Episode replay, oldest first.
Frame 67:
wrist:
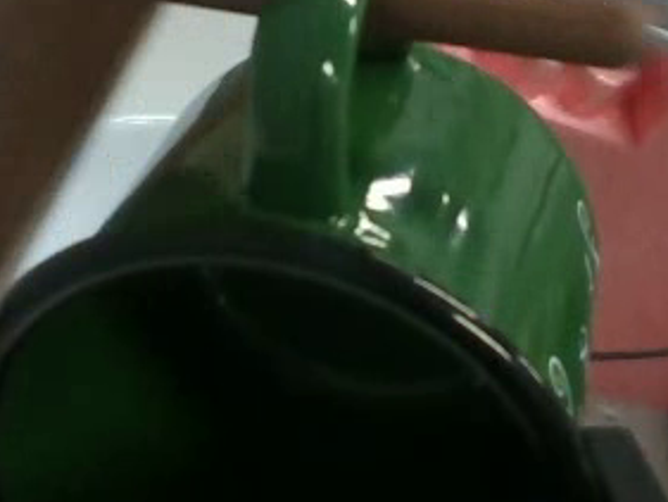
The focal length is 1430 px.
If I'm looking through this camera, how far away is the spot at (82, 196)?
0.484 m
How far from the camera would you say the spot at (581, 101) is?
1.122 m
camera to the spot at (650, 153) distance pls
1.137 m
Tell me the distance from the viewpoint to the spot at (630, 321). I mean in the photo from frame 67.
1.308 m
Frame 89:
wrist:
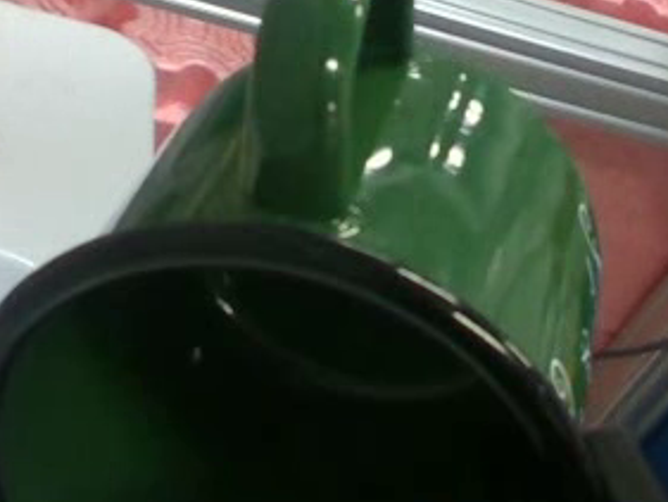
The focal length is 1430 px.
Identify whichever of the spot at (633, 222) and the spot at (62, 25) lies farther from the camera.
The spot at (633, 222)
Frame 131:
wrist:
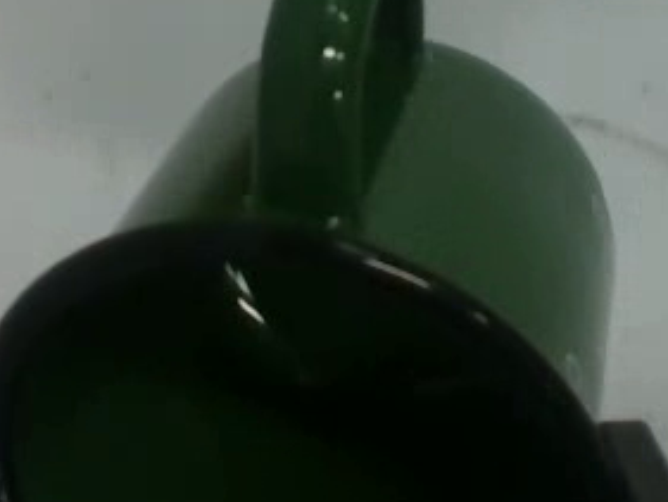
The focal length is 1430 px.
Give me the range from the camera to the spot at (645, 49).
0.338 m
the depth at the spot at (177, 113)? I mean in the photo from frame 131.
0.370 m
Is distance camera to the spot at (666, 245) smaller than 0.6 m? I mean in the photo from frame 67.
No
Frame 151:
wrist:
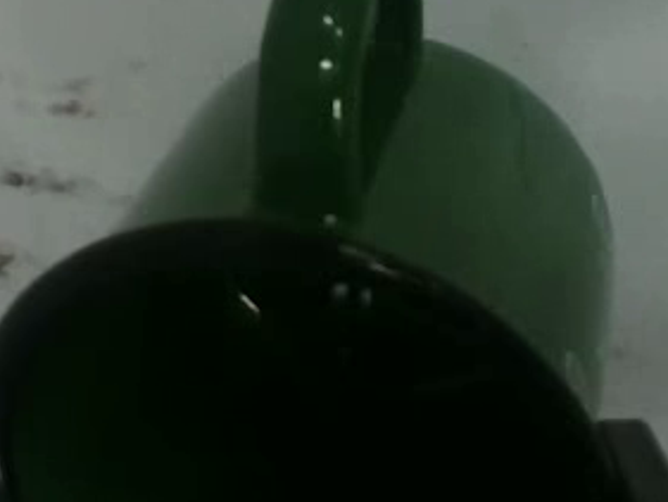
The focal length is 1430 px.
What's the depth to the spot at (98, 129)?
0.317 m
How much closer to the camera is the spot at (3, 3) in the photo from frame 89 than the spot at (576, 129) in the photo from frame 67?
0.402 m
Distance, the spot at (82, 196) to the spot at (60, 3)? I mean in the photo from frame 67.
0.288 m
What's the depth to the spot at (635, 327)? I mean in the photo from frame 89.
1.349 m
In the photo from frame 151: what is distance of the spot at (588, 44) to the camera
0.279 m
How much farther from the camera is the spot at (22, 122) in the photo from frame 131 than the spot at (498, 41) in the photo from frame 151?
0.098 m
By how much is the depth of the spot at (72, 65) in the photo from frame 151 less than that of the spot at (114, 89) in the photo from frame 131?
0.061 m
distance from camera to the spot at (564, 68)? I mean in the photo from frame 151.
0.282 m
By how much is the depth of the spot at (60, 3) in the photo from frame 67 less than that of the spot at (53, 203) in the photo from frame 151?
0.126 m
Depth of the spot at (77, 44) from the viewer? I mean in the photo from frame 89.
0.720 m
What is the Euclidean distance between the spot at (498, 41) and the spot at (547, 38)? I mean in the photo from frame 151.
0.010 m
